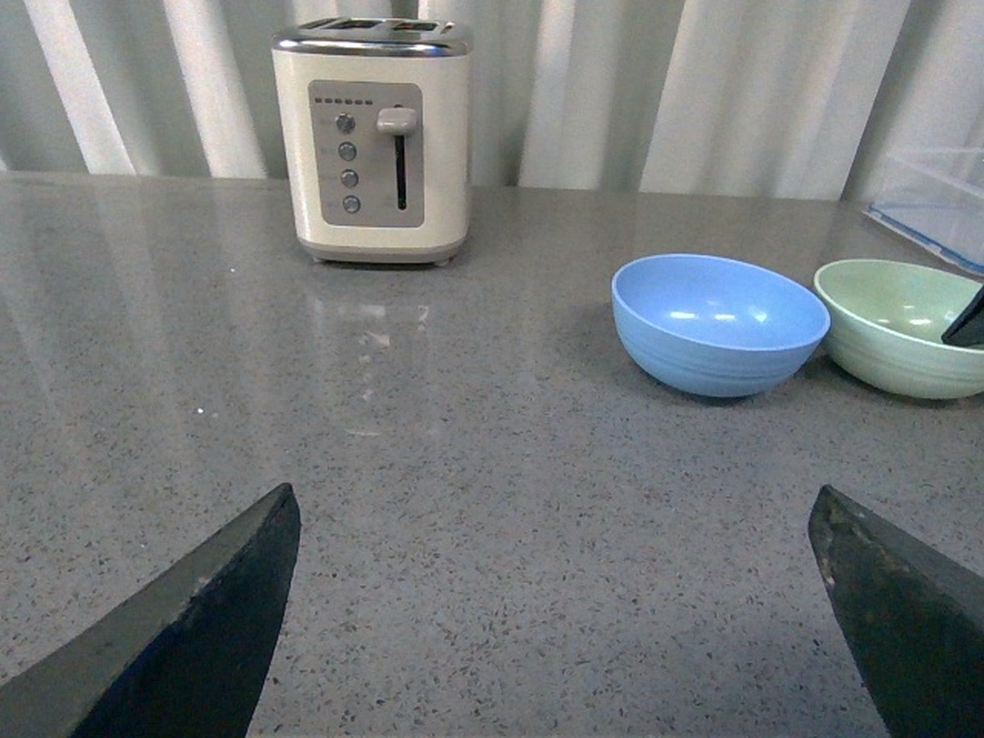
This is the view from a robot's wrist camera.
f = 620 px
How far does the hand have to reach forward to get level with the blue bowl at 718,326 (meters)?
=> ~0.321 meters
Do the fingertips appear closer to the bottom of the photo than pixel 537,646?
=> No
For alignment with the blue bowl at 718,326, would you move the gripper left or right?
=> Right
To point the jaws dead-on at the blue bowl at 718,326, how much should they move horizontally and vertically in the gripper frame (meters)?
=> 0.154 meters right, 0.118 meters down
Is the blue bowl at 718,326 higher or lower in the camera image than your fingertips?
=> Higher
